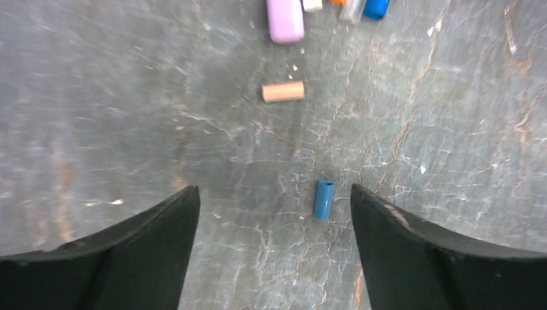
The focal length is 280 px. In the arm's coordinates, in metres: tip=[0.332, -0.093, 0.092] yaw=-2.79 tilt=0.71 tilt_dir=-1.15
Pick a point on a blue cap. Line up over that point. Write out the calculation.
Blue cap: pixel (323, 200)
Spot straight below the gripper: (281, 162)
Gap right in the picture ≈ 0.035 m
Gap up in the picture ≈ -0.030 m
Picture right, in the arm's axes = (cos(yaw), sin(yaw)) = (cos(-2.79), sin(-2.79)) = (-0.939, -0.344)
Picture up, in the arm's axes = (-sin(yaw), cos(yaw)) = (0.344, -0.939)
Move = gap right * picture right + gap up * picture up = 0.035 * (-0.939, -0.344) + (-0.030) * (0.344, -0.939) = (-0.043, 0.016) m
Target = tip + move = (0.332, -0.093) + (-0.043, 0.016) = (0.289, -0.077) m
Distance to move = sqrt((-0.043)^2 + 0.016^2) = 0.046 m
Lined up before moving (within 0.02 m)? 0.046 >= 0.02, so no
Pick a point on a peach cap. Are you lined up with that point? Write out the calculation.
Peach cap: pixel (283, 91)
Spot straight below the gripper: (281, 162)
Gap right in the picture ≈ 0.003 m
Gap up in the picture ≈ 0.055 m
Picture right, in the arm's axes = (cos(yaw), sin(yaw)) = (cos(-2.79), sin(-2.79)) = (-0.939, -0.344)
Picture up, in the arm's axes = (-sin(yaw), cos(yaw)) = (0.344, -0.939)
Move = gap right * picture right + gap up * picture up = 0.003 * (-0.939, -0.344) + 0.055 * (0.344, -0.939) = (0.016, -0.053) m
Target = tip + move = (0.332, -0.093) + (0.016, -0.053) = (0.348, -0.146) m
Distance to move = sqrt(0.016^2 + (-0.053)^2) = 0.055 m
Lined up (within 0.02 m)? 0.055 >= 0.02, so no
